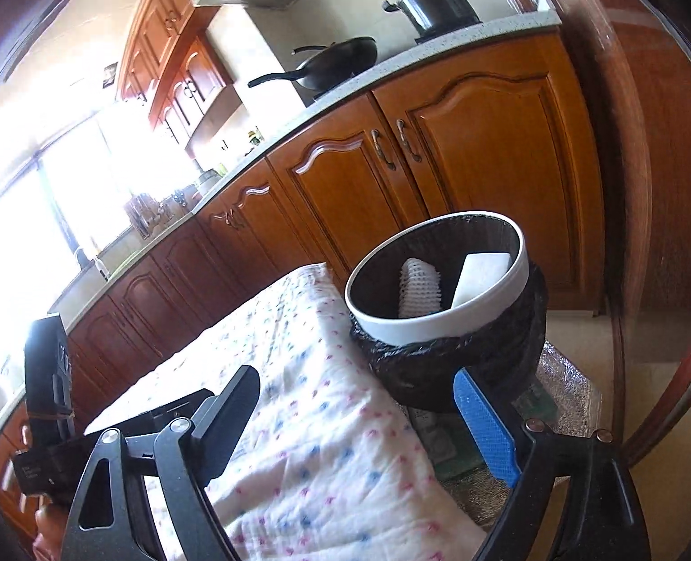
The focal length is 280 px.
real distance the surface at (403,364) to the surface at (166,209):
212.3 centimeters
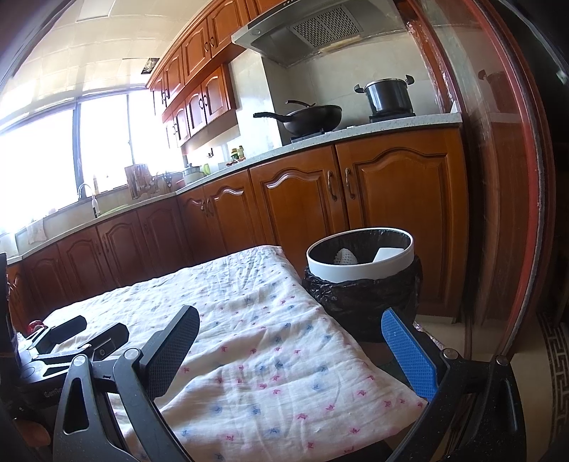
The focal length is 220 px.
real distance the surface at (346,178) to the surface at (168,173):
188.0 centimeters
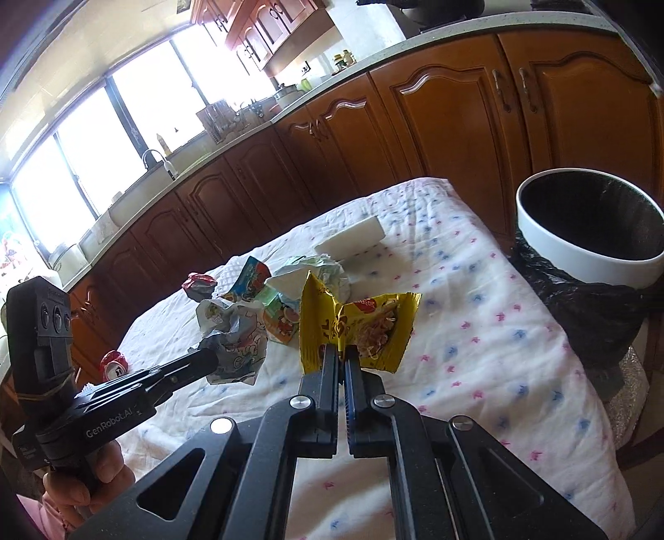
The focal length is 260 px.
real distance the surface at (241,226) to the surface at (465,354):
161.2 centimeters
